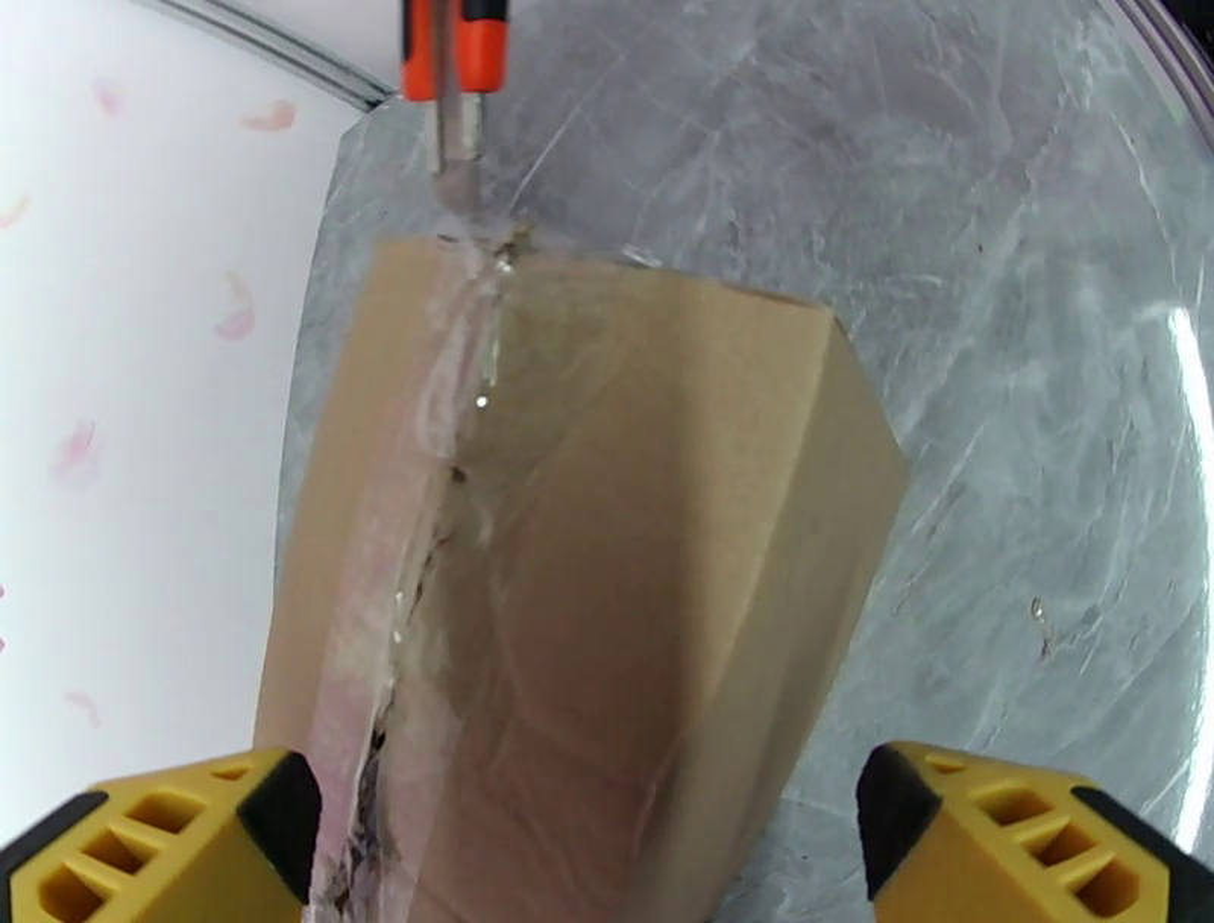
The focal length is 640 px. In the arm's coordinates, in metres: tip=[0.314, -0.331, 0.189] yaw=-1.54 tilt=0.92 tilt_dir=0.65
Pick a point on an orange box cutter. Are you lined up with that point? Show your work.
Orange box cutter: at (456, 76)
Where the gripper would land, going straight down: (864, 674)
Offset right in the picture ≈ -0.037 m
Offset up in the picture ≈ 0.157 m
Picture right, in the arm's axes = (cos(yaw), sin(yaw)) = (cos(-1.54), sin(-1.54)) = (0.031, -1.000)
Picture up, in the arm's axes = (-sin(yaw), cos(yaw)) = (1.000, 0.031)
Move = offset right * picture right + offset up * picture up = -0.037 * (0.031, -1.000) + 0.157 * (1.000, 0.031) = (0.156, 0.042) m
Goal = tip + move = (0.314, -0.331) + (0.156, 0.042) = (0.470, -0.289) m
Distance to move = sqrt(0.156^2 + 0.042^2) = 0.162 m
Lined up (within 0.02 m)? 0.162 >= 0.02, so no
